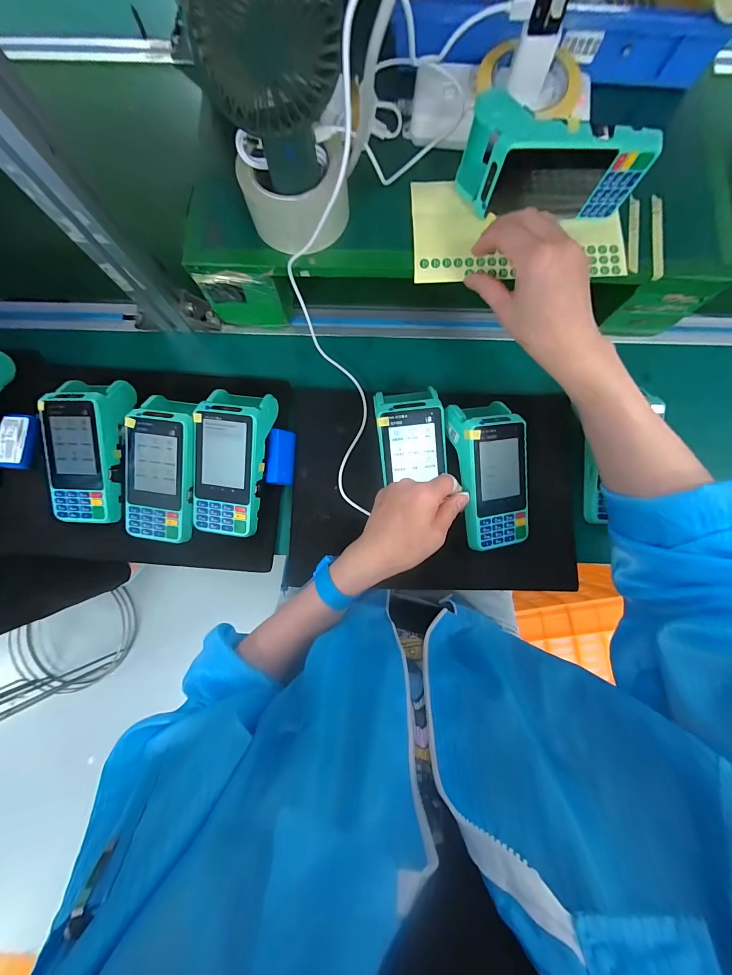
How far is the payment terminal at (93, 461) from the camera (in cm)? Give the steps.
Opposite edges: (81, 380), (81, 523)
Real size ≈ 17.0 cm
Apparent size = 523 − 380 = 143 px
Focal length ≈ 350 px
Distance = focal length × real size ÷ apparent size = 350 × 17.0 ÷ 143 = 41.6 cm
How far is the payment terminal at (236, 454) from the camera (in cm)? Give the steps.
Opposite edges: (239, 395), (220, 535)
Real size ≈ 16.8 cm
Apparent size = √((239 − 220)² + (535 − 395)²) = 141 px
Distance = focal length × real size ÷ apparent size = 350 × 16.8 ÷ 141 = 41.7 cm
